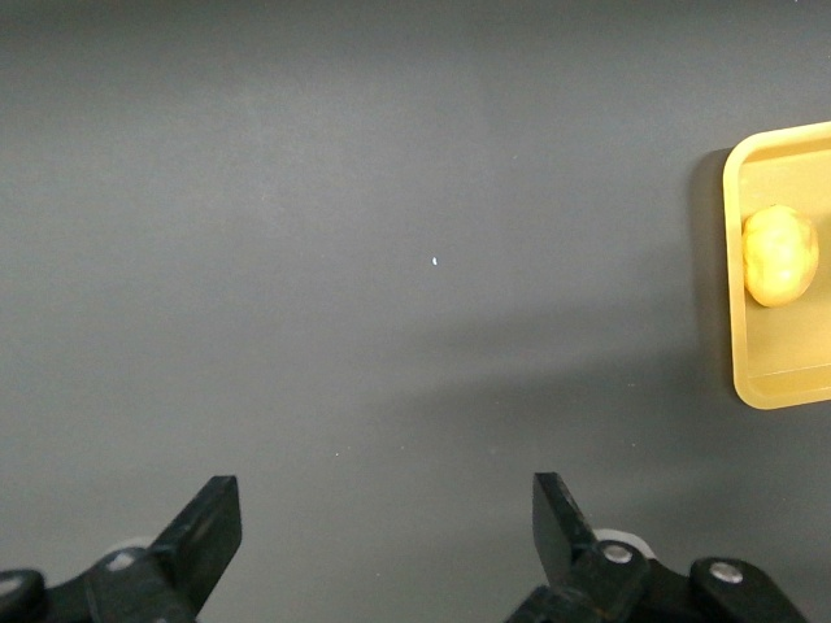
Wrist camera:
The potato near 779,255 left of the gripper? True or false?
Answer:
false
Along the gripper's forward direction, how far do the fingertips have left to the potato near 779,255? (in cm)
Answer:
It's 28.8 cm.
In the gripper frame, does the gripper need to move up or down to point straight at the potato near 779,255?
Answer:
It's up.
